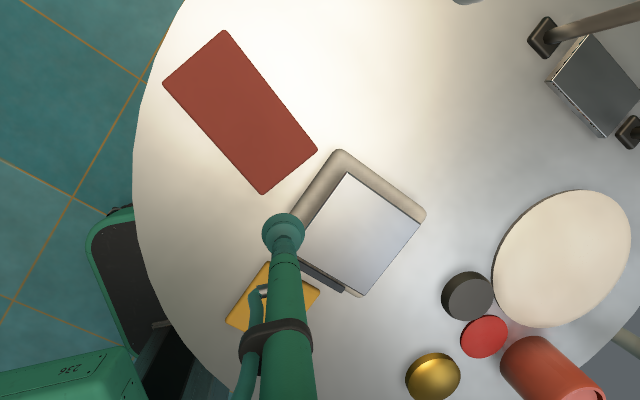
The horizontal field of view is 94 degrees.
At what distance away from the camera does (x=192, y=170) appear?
15.75 inches

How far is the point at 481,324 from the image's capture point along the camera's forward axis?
0.526m

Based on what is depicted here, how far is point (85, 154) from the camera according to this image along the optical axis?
1065 millimetres

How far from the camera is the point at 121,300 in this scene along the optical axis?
3.123 ft

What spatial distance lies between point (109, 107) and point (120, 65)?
14.7cm

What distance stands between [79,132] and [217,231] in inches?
38.13

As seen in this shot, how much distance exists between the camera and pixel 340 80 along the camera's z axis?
395 mm

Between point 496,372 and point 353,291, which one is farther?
point 496,372

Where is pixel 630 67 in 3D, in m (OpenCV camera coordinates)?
(0.460, -0.196, 0.444)

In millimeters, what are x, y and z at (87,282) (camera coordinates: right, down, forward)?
(-921, 327, 1187)

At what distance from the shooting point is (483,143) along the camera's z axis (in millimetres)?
445

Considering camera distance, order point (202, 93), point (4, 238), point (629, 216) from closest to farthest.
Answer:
point (202, 93), point (629, 216), point (4, 238)

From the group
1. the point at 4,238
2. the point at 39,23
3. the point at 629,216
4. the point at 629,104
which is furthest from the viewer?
the point at 4,238

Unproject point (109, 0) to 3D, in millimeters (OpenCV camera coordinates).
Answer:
(-672, -637, 957)

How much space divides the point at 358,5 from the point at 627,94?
16.43 inches

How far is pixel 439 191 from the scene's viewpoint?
0.456 m

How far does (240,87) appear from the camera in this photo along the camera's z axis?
1.184ft

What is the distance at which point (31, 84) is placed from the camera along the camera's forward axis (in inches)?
38.91

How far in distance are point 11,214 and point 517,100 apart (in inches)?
61.36

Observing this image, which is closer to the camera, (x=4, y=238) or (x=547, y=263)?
(x=547, y=263)

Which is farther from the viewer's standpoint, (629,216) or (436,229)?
(629,216)

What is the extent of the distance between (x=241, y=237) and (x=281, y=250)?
26.9 centimetres

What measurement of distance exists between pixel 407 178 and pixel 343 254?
0.491 feet
